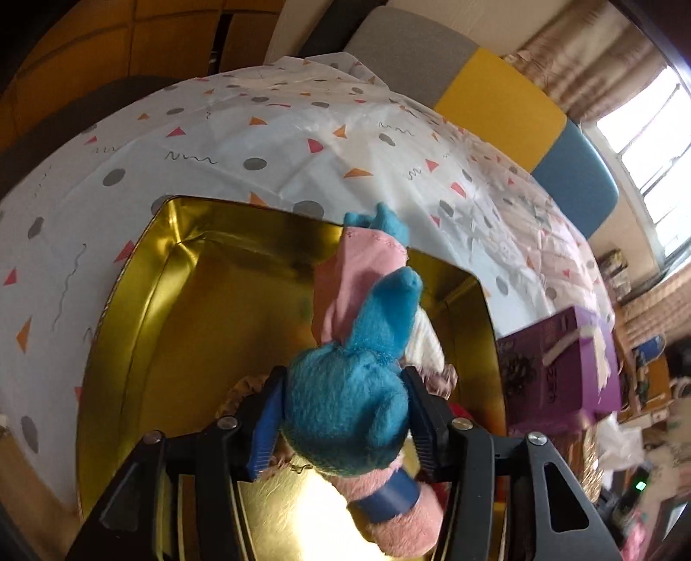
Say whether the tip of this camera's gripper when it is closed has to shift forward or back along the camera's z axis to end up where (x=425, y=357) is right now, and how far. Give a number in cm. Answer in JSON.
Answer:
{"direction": "forward", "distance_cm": 5.4}

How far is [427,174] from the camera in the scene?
1.224 ft

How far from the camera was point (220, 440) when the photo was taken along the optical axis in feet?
0.215

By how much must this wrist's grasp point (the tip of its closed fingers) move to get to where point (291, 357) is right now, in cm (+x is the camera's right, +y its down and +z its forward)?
(-3.7, 0.6, 5.7)

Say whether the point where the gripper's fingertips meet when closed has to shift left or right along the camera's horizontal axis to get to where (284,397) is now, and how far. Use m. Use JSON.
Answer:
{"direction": "left", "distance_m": 0.024}

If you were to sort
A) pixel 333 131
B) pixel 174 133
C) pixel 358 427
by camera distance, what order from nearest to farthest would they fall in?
pixel 358 427 < pixel 174 133 < pixel 333 131

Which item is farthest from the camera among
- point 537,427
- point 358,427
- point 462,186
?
point 462,186

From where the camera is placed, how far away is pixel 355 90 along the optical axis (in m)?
0.484

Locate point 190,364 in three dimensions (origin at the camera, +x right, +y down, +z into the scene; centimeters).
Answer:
(-10.5, 4.3, 15.7)

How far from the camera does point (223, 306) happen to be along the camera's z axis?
0.186 m

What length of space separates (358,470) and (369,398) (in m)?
0.033

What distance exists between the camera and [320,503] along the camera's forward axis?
14.2 cm

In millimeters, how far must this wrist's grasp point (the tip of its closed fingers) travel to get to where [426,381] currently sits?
73

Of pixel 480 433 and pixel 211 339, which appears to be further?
pixel 211 339

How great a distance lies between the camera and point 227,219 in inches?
7.25

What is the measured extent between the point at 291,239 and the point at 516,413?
0.240 m

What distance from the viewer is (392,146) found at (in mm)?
349

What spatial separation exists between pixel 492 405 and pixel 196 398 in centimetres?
22.2

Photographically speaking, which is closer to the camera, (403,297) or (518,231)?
(403,297)

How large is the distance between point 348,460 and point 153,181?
30.3cm

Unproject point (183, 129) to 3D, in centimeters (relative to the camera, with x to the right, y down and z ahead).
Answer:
(-21.6, -23.2, 25.3)

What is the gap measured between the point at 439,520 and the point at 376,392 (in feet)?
0.433

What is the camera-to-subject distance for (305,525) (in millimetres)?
131

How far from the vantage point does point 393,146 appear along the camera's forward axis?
0.350 m

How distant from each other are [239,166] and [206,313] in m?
0.179

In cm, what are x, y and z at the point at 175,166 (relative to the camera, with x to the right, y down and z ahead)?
(-18.9, -15.2, 22.6)

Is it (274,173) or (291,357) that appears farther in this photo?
(274,173)
